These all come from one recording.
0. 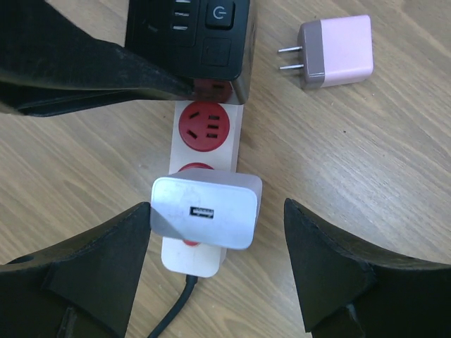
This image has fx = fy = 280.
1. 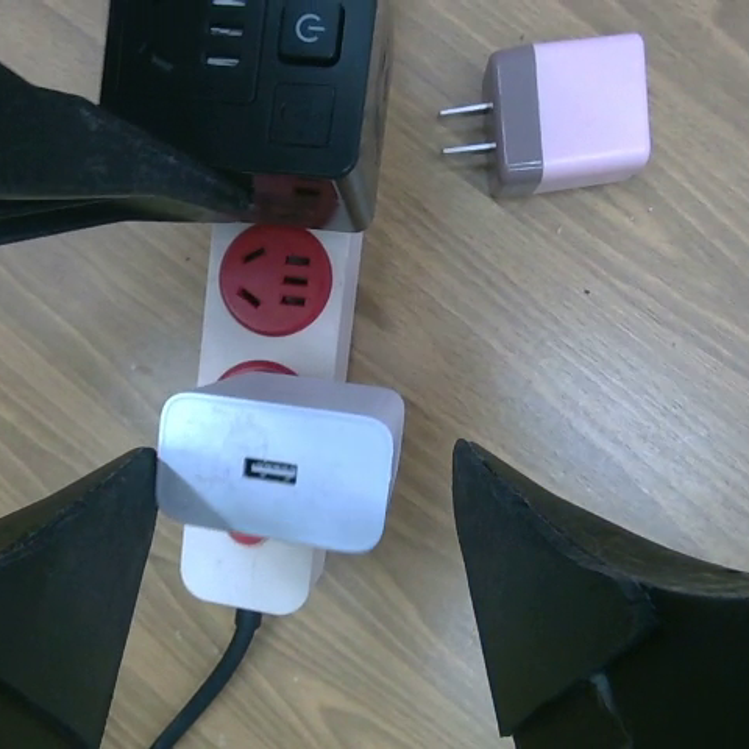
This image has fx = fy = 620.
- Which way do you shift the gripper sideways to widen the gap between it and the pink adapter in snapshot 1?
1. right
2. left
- 2
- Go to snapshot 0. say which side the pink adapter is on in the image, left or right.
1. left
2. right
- 2
